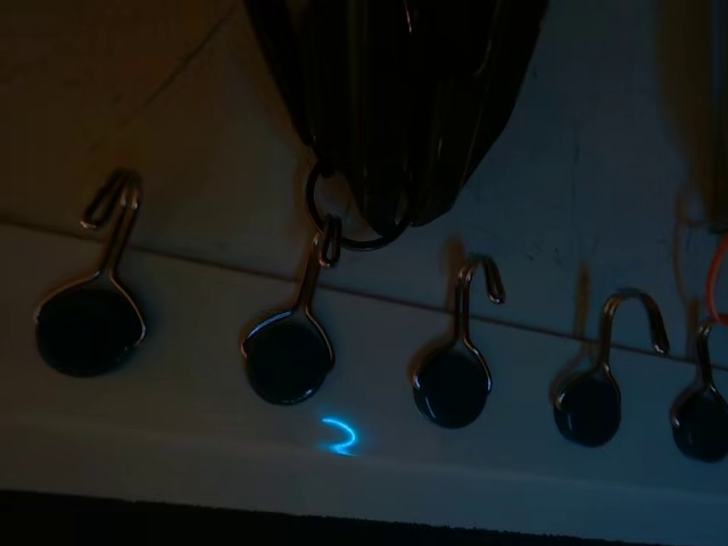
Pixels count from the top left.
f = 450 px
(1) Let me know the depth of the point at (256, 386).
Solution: 10.4 cm.
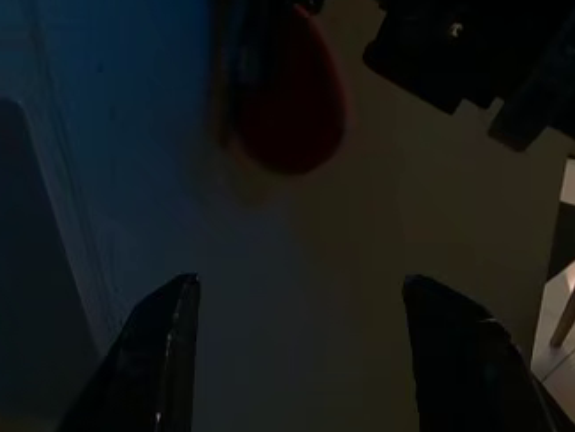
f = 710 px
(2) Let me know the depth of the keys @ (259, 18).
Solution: 19.7 cm.
